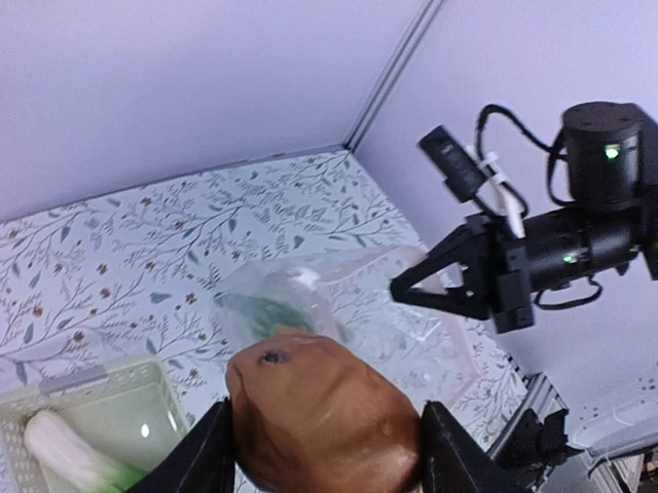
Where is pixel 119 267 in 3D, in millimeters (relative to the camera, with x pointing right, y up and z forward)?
(-301, -37, 450)

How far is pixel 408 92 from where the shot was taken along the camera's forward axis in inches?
28.58

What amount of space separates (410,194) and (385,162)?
4.08 inches

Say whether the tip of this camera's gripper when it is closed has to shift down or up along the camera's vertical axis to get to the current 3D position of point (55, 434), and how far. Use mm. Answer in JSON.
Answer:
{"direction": "down", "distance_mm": 154}

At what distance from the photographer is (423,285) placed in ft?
0.879

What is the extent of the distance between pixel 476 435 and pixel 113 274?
0.642m

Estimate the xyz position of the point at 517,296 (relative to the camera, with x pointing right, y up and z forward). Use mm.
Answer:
(123, -35, 201)

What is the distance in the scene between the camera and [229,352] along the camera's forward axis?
1.475 feet

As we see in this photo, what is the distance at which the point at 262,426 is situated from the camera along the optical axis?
78 millimetres

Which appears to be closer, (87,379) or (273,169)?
(87,379)

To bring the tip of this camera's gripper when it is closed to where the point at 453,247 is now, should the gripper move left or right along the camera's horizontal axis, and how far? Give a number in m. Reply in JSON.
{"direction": "right", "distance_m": 0.090}

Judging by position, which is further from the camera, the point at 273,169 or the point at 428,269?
the point at 273,169

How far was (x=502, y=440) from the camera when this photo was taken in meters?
0.515

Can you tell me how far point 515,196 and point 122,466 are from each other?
451 mm

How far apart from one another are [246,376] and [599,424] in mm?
544

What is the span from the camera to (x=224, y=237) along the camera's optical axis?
0.555 m

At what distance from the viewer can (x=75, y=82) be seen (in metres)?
0.340

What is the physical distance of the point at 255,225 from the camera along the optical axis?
596mm

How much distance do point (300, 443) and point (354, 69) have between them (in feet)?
2.341

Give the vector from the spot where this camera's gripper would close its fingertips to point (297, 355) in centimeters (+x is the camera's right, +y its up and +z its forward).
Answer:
(-0.8, 1.9, 0.2)

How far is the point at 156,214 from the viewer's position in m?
0.528

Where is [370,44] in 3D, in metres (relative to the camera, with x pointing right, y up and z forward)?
(0.088, 0.393, 0.620)

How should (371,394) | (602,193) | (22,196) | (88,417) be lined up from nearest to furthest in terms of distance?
(371,394) → (602,193) → (88,417) → (22,196)

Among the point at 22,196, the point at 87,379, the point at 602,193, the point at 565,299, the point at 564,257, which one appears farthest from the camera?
the point at 565,299

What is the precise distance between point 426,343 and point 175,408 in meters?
0.427

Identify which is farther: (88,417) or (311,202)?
(311,202)

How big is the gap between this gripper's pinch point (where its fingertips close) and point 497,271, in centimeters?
17.3
